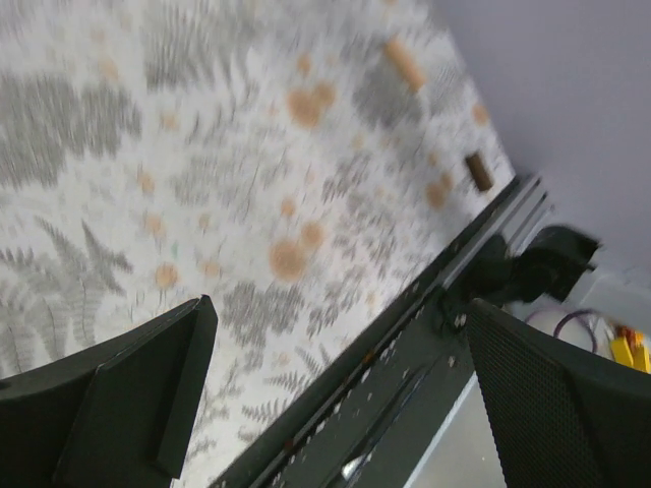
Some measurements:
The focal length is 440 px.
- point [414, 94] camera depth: 61.3 cm.
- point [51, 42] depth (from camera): 33.9 cm.
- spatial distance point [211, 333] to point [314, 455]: 30.0 cm.
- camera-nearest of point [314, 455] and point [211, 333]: Point [211, 333].
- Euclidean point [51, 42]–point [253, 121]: 17.1 cm.
